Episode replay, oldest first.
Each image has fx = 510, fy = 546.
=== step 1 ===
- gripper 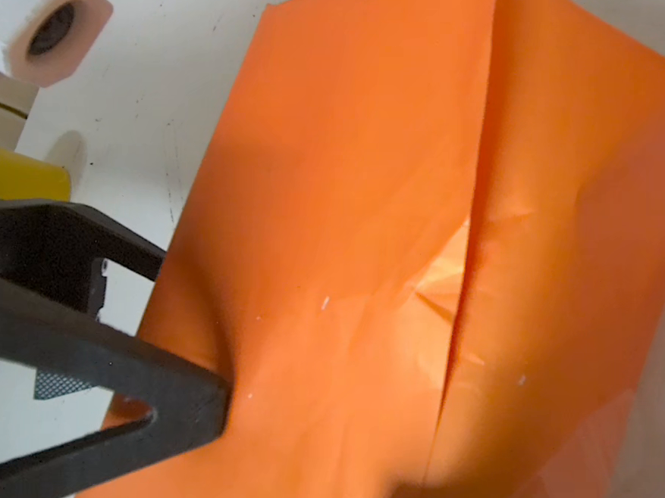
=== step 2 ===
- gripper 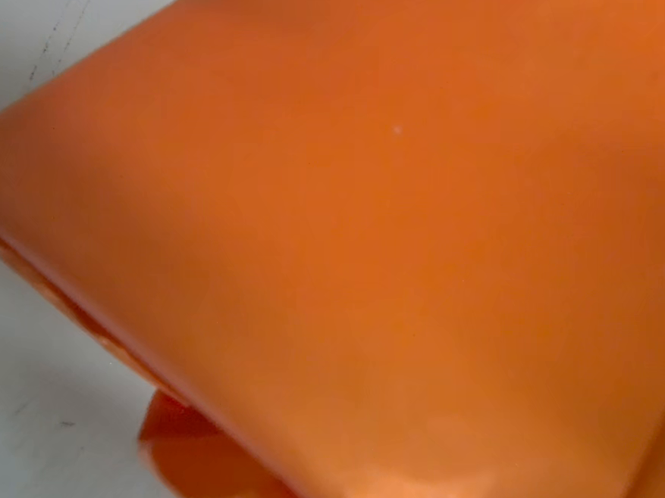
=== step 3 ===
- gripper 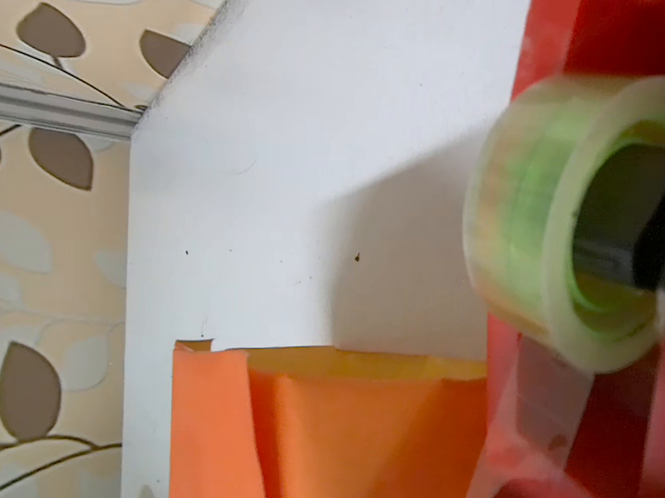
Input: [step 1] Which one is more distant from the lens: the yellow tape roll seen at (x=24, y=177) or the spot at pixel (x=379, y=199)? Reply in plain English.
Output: The yellow tape roll seen at (x=24, y=177) is more distant.
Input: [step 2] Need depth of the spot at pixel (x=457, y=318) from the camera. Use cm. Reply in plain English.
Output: Looks like 6.1 cm.
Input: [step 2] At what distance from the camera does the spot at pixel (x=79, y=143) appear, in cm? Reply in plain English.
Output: 10.2 cm, roughly.
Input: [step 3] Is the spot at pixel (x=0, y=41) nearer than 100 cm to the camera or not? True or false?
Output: true
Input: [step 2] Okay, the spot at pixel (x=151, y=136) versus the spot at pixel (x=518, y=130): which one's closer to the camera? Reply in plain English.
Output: The spot at pixel (x=518, y=130) is nearer the lens.
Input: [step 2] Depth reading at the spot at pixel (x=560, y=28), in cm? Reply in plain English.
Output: Maybe 8.0 cm.
